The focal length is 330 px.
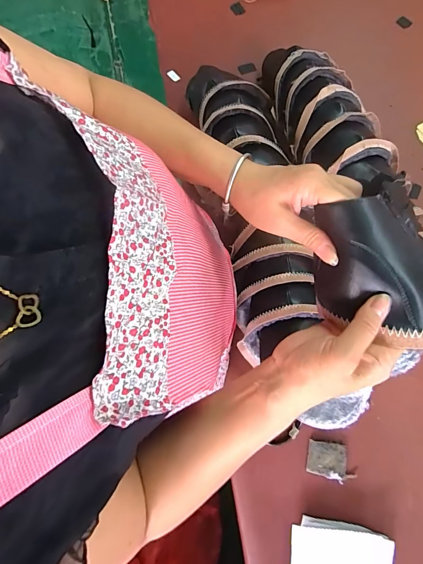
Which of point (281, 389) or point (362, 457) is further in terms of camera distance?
point (362, 457)

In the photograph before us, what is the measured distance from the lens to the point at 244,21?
0.80 meters

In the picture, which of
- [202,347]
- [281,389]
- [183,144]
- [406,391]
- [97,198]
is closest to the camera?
[97,198]

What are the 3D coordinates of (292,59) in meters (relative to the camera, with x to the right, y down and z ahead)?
(0.172, -0.470, 0.618)

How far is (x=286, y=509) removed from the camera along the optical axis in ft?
2.10

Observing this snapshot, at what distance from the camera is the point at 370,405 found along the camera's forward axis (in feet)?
2.08

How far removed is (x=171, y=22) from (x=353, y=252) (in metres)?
0.93

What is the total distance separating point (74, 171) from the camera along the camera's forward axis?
8.98 inches

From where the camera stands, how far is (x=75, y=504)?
21.7 cm

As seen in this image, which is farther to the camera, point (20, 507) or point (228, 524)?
point (228, 524)

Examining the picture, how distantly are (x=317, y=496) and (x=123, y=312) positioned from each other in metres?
0.60

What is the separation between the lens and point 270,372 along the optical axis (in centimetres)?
31.5

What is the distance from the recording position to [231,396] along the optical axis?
345mm

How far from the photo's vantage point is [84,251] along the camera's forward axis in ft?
0.72

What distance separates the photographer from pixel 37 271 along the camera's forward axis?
7.86 inches

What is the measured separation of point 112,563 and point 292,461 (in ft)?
1.35

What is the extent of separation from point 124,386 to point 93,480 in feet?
0.16

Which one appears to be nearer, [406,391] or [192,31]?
[406,391]

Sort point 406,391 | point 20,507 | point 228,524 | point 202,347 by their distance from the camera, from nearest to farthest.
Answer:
point 20,507, point 202,347, point 406,391, point 228,524

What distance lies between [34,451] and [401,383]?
0.63 metres

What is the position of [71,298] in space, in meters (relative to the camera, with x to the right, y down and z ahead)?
(-0.076, 0.005, 0.210)

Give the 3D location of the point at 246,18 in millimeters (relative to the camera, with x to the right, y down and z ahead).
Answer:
(98, -714, 796)

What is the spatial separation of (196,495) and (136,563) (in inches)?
42.95
